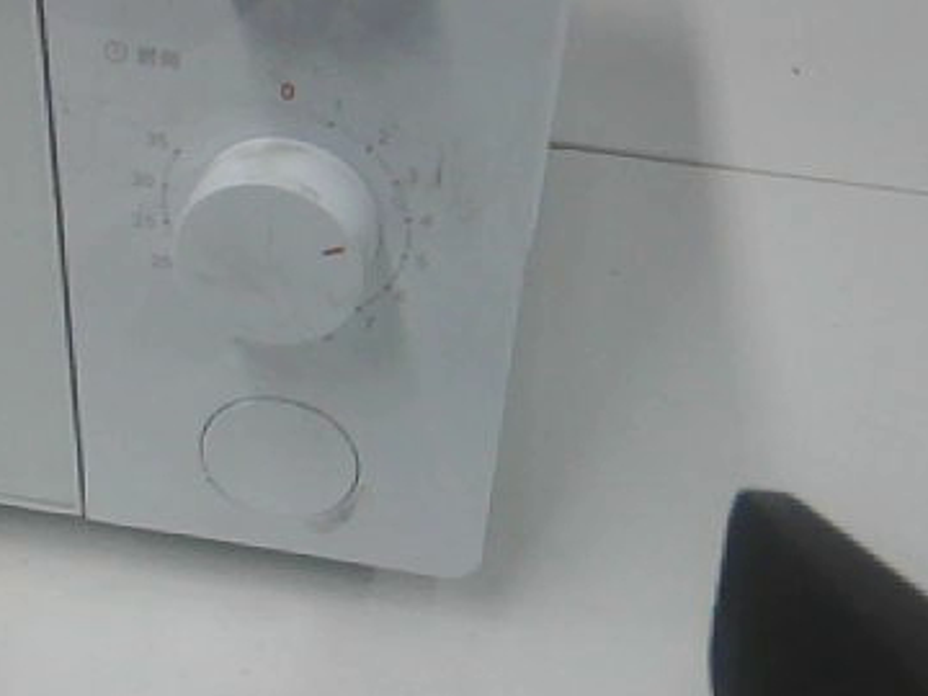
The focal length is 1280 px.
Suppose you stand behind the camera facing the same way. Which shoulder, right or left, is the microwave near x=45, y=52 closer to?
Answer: left
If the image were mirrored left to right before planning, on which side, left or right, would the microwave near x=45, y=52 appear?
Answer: right
